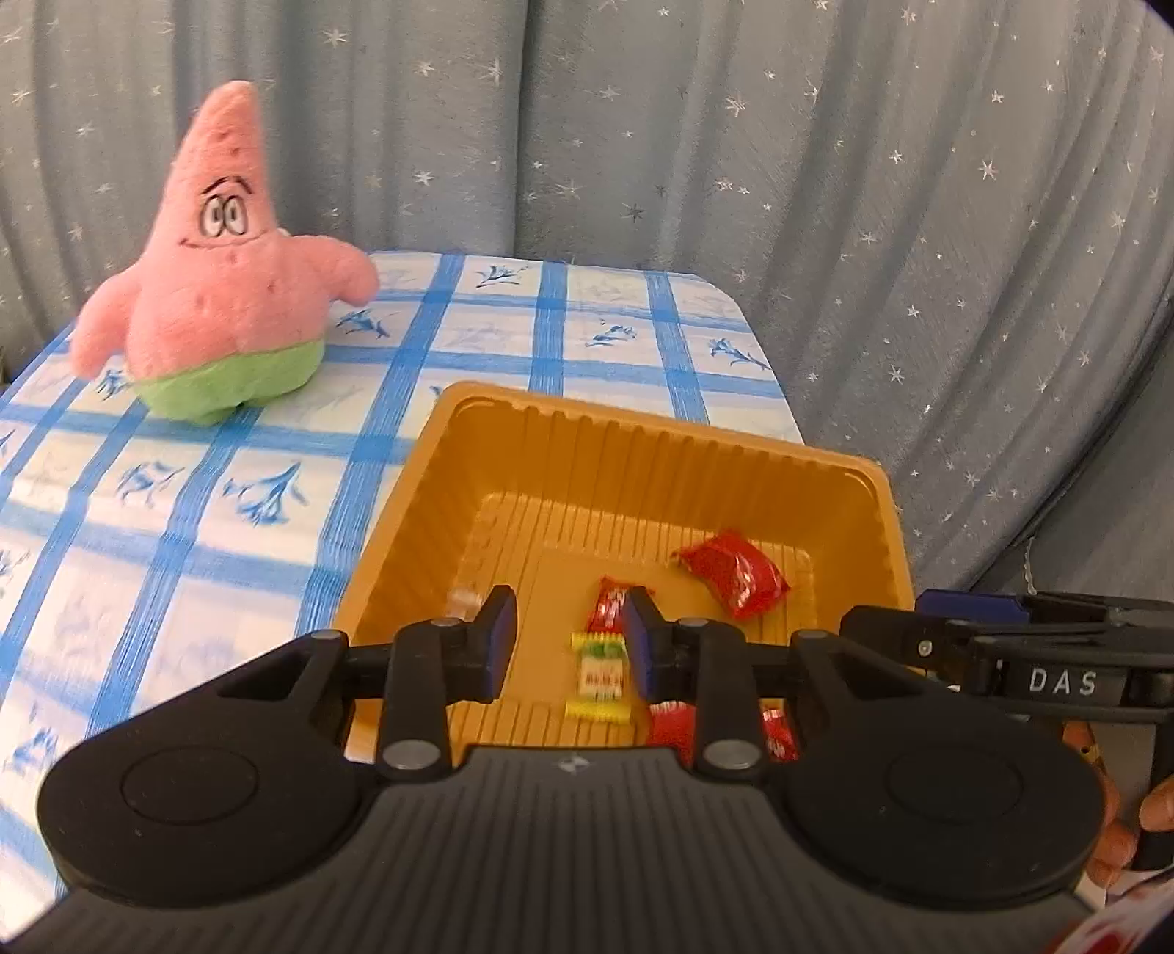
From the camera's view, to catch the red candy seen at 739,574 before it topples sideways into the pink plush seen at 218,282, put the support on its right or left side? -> left
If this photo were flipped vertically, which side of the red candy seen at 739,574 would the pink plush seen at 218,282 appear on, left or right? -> left
